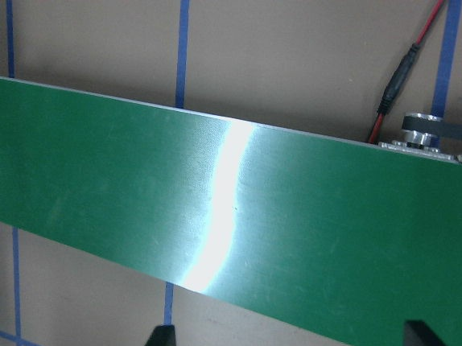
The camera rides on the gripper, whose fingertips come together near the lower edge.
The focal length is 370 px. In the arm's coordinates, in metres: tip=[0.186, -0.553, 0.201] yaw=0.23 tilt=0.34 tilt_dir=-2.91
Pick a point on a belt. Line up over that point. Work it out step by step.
Belt: pixel (305, 242)
Spot straight below the gripper: (332, 256)
Error right in the picture: about -0.021 m
Error up in the picture: about 0.010 m
Picture right, in the arm's axes = (cos(yaw), sin(yaw)) = (cos(0.23), sin(0.23)) = (0.974, 0.228)
Picture up, in the arm's axes = (-sin(yaw), cos(yaw)) = (-0.228, 0.974)
Move = error right * picture right + error up * picture up = -0.021 * (0.974, 0.228) + 0.010 * (-0.228, 0.974) = (-0.023, 0.005) m
New position = tip + move = (0.186, -0.553) + (-0.023, 0.005) = (0.163, -0.548) m
Length of the move = sqrt((-0.023)^2 + 0.005^2) = 0.024 m
Lined up before moving (within 0.02 m)? 0.024 >= 0.02, so no
